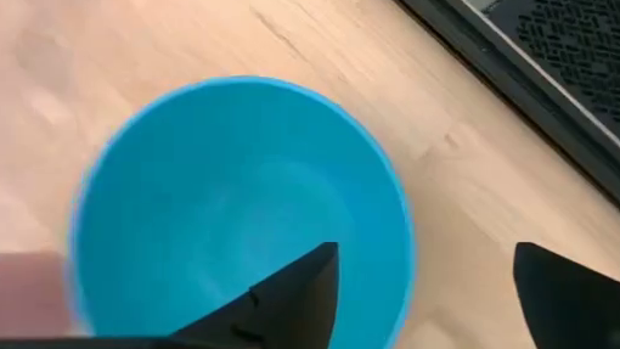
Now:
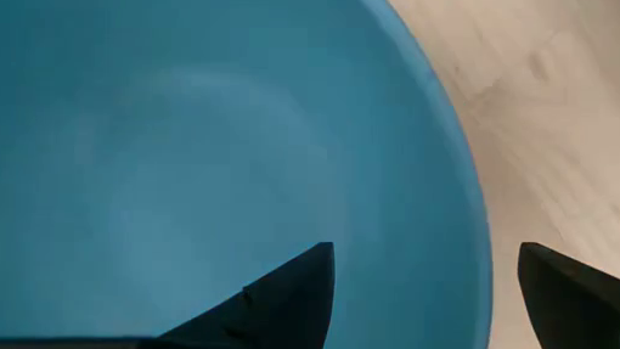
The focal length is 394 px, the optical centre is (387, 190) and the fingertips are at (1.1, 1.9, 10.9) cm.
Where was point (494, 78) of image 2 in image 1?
[426, 148]
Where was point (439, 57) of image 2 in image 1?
[389, 140]
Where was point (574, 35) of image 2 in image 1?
[466, 122]
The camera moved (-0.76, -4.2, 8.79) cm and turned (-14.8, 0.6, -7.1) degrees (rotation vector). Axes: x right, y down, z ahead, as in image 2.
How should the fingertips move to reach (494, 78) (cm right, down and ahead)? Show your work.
Match in image 1: (426, 148)
Lens distortion: small
Corrected for the turn = (426, 148) rotated by (14.8, -0.6, 7.1) degrees = (436, 45)
Shift in x = 436 - 494 = -58 px
Pixels from centre = 436 - 387 = 49 px
Depth = (focal length × move right - pixels from centre × move ahead) / shift = (394 × (-0.76) - 49 × 8.79) / (-58) = (-299.44 - 430.71) / (-58) = -730.15 / (-58) = 12.6 cm
Right of the camera = (x - centre x) × depth / focal length = (494 - 387) × 12.6 / 394 = 3.4 cm
Down from the camera = (y - centre y) × depth / focal length = (78 - 190) × 12.6 / 394 = -3.6 cm
From the fingertips = (right, down, depth) - fingertips = (3.4, -3.6, 12.6) - (1.1, 1.9, 10.9) = (2.3, -5.5, 1.7) cm
Between the fingers? no
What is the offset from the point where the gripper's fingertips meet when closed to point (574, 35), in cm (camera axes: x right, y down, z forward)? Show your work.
Match in image 1: (466, 122)
Lens distortion: small
Corrected for the turn = (466, 122) rotated by (14.8, -0.6, 7.1) degrees = (483, 22)
Shift in x = 483 - 574 = -91 px
Pixels from centre = 483 - 387 = 96 px
Depth = (focal length × move right - pixels from centre × move ahead) / shift = (394 × (-0.76) - 96 × 8.79) / (-91) = (-299.44 - 843.84) / (-91) = -1143.28 / (-91) = 12.6 cm
Right of the camera = (x - centre x) × depth / focal length = (574 - 387) × 12.6 / 394 = 6.0 cm
Down from the camera = (y - centre y) × depth / focal length = (35 - 190) × 12.6 / 394 = -5.0 cm
From the fingertips = (right, down, depth) - fingertips = (6.0, -5.0, 12.6) - (1.1, 1.9, 10.9) = (4.9, -6.9, 1.7) cm
Between the fingers? no
